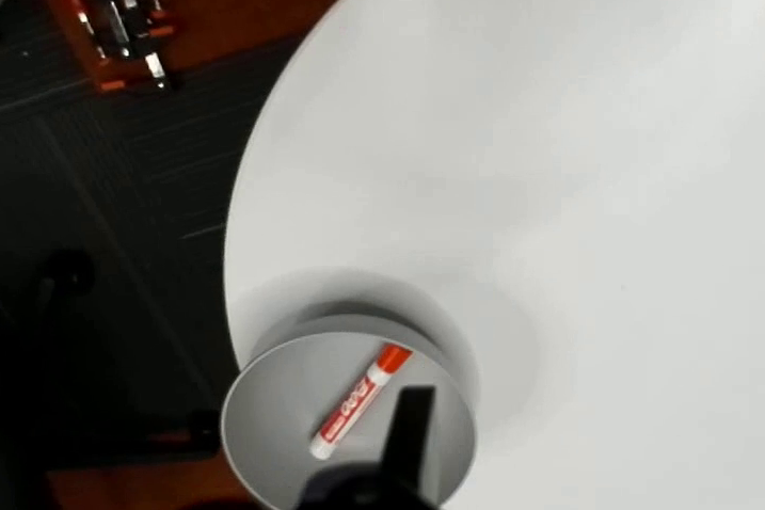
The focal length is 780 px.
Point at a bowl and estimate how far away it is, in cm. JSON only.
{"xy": [269, 423], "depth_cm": 55.4}
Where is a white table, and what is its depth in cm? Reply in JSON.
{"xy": [664, 263], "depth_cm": 56.2}
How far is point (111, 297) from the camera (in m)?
1.372
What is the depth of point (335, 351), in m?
0.558
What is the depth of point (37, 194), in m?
1.271
